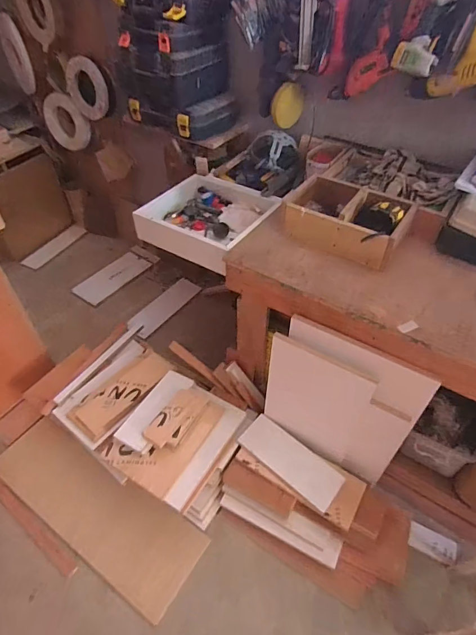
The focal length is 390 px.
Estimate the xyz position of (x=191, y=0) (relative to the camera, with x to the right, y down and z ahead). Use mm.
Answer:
(-152, -1037, 1270)

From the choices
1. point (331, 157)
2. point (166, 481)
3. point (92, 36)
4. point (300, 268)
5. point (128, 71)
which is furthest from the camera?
point (92, 36)

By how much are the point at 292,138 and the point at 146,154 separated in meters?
1.19

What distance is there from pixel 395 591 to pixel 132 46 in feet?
6.83

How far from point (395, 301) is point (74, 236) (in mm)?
2278

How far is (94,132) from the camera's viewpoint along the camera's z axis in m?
2.25

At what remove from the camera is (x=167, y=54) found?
136.0cm

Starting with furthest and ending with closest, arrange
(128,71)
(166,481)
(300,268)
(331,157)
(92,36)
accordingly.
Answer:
1. (92,36)
2. (128,71)
3. (331,157)
4. (166,481)
5. (300,268)

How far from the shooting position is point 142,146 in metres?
2.33

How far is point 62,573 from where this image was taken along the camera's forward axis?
4.380ft

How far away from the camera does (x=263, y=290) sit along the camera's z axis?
1.19m

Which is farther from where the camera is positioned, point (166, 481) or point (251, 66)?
point (251, 66)

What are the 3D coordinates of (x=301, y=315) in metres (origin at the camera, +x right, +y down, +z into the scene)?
(0.186, -0.006, 1.129)

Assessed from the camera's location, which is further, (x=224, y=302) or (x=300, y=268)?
(x=224, y=302)

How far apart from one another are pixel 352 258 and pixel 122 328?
1133mm

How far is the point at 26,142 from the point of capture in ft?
7.39

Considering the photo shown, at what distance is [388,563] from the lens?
1.25 m

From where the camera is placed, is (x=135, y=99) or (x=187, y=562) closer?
(x=187, y=562)

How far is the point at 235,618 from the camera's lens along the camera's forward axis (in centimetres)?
126.2

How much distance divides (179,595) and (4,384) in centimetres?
108.9

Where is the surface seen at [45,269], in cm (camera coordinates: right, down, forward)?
(-129.5, -32.4, 261.3)

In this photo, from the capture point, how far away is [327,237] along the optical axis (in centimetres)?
113.4

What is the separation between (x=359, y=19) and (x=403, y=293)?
0.93 metres
